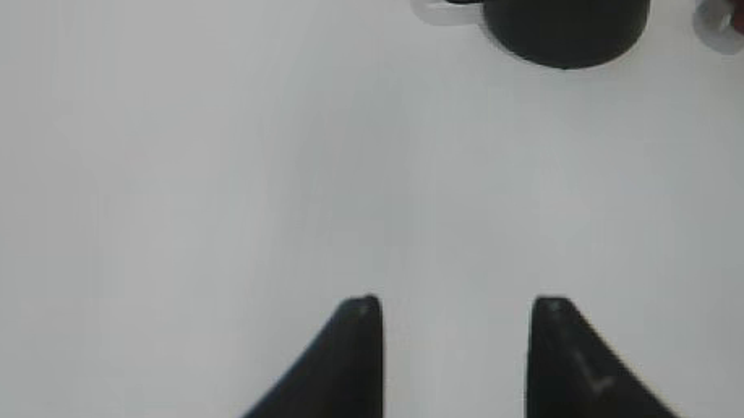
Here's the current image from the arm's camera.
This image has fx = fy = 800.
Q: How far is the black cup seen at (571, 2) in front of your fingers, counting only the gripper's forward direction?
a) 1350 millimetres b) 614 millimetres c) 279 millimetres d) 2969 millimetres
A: c
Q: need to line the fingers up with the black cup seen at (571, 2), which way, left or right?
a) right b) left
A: a
